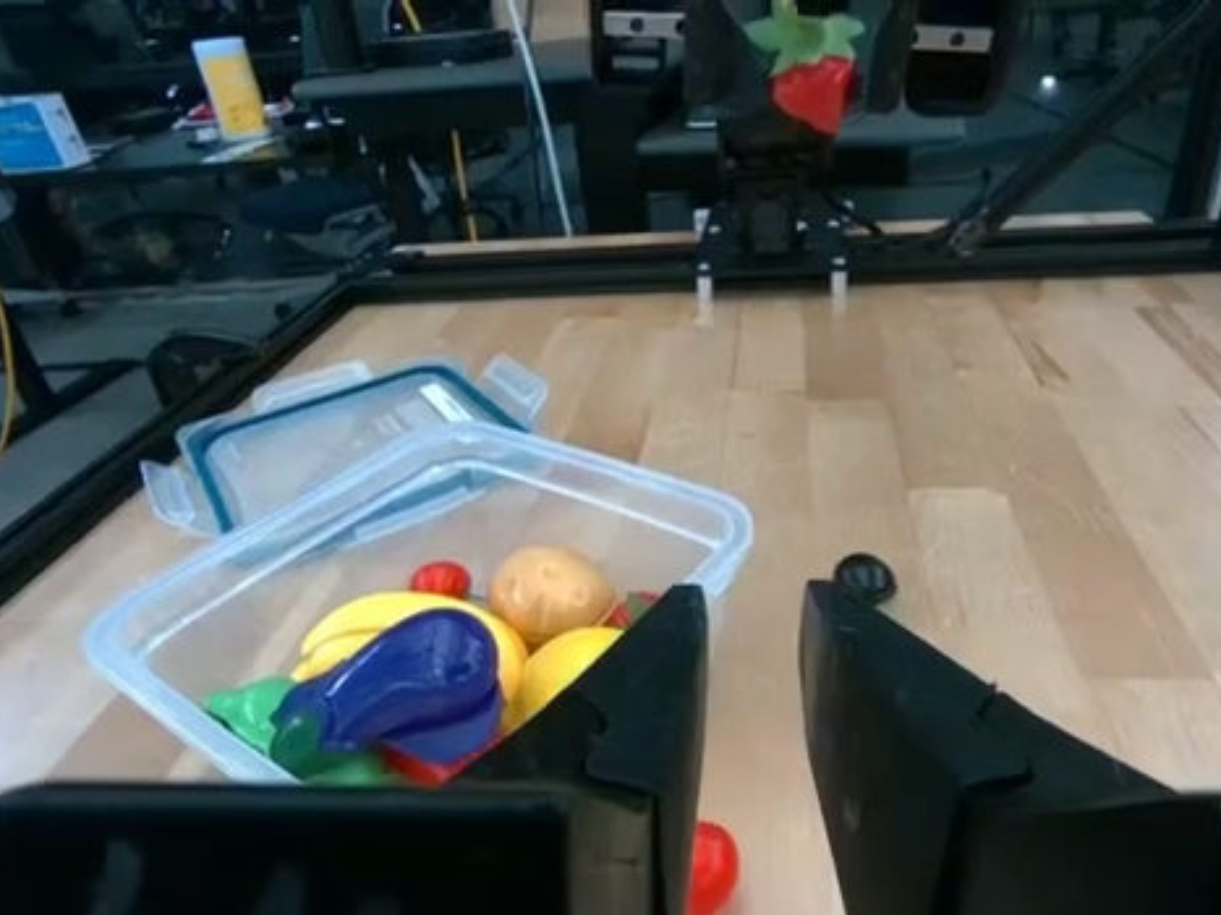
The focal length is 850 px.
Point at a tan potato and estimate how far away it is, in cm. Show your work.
Location: (552, 592)
Edges: (516, 626), (585, 558)
Size in the image = sqrt((585 - 516)^2 + (626 - 558)^2) = 97 px
Physical size: about 3.7 cm
Distance from the camera = focal length * physical size / size in the image = 850 * 3.7 / 97 = 32.4 cm
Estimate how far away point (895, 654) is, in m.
0.083
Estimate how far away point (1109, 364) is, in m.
0.528
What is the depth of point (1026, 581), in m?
0.358
